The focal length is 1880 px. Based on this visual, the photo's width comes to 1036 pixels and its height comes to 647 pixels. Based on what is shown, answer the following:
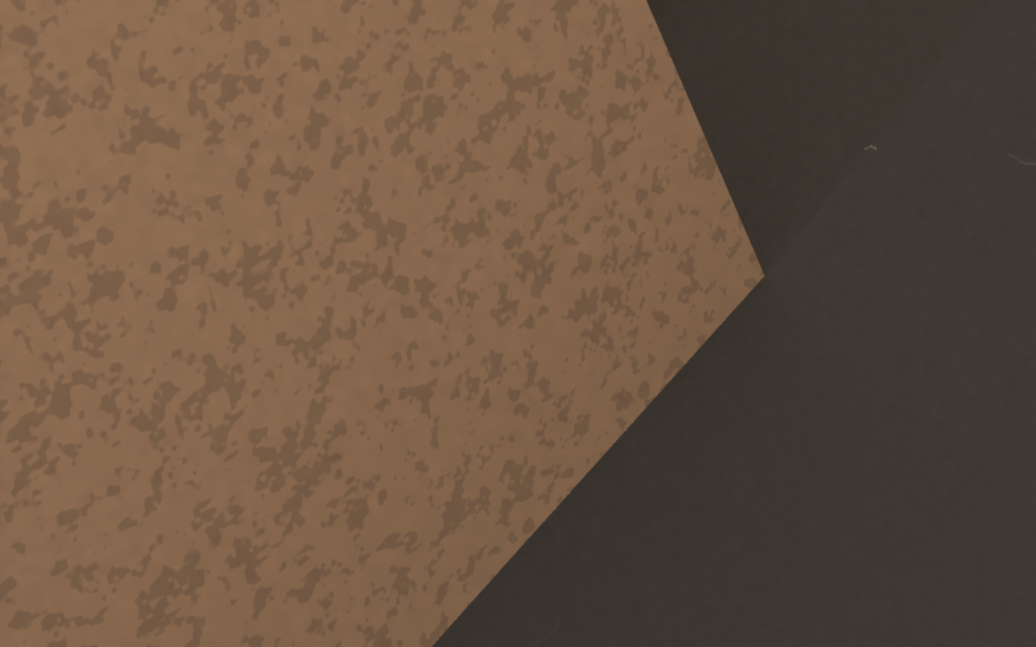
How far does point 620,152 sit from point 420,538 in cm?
6.8

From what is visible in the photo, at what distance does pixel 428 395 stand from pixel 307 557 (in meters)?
0.03

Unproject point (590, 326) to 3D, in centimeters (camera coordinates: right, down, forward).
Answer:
(1.2, 0.0, 30.2)

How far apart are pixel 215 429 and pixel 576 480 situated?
0.244 ft

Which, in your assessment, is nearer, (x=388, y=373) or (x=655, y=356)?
(x=388, y=373)

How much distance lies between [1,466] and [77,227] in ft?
0.10

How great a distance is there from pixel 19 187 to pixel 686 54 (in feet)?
0.62

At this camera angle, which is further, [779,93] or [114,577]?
[779,93]

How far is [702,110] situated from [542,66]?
96 mm

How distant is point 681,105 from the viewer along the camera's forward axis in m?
0.30

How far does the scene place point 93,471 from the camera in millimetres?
246

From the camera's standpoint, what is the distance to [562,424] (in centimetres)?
30.5

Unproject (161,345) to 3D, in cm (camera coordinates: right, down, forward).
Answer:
(-4.7, 0.3, 24.8)

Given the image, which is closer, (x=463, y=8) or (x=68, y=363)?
(x=68, y=363)

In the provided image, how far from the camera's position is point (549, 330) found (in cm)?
29.6

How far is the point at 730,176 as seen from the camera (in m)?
0.35

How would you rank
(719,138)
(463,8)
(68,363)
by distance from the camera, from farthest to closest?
(719,138) → (463,8) → (68,363)

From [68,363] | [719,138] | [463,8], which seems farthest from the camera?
[719,138]

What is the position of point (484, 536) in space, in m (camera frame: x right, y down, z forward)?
(-0.005, 0.034, 0.299)

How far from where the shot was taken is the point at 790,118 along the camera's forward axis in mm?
357

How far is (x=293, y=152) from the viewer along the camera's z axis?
0.832 feet

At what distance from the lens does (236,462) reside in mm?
262

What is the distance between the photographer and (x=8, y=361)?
0.23 m
